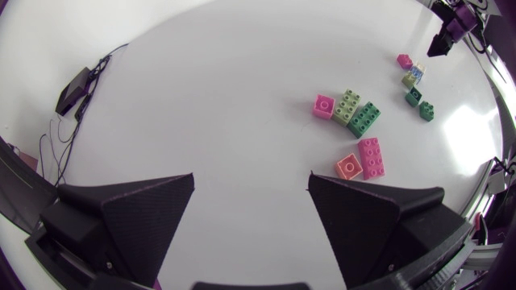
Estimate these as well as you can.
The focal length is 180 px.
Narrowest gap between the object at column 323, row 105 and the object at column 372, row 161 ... 61 millimeters
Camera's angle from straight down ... 20 degrees
